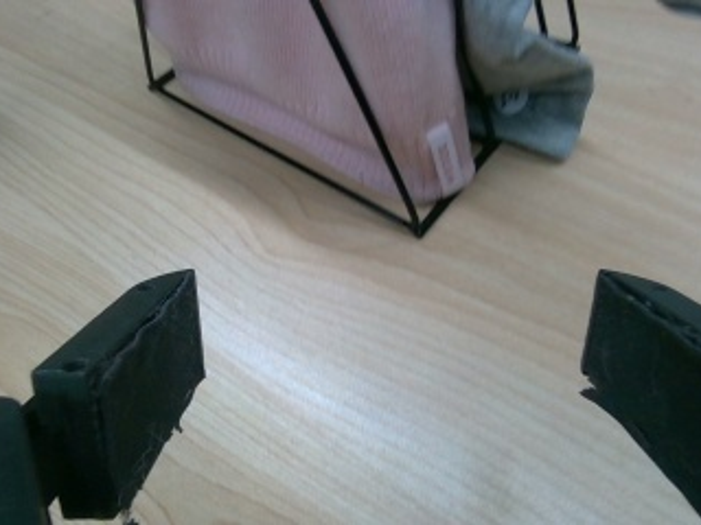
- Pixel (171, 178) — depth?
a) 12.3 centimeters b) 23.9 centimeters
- b)
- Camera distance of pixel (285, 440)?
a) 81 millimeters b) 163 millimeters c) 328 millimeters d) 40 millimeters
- b)
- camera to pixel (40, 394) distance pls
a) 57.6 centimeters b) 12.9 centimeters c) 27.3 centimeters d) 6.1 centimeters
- d)
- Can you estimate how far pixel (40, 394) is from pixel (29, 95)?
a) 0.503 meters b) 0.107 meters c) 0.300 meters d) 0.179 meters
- c)
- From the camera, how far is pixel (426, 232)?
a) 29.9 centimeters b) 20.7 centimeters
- b)
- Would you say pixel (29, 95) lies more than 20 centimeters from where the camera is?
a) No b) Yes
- b)
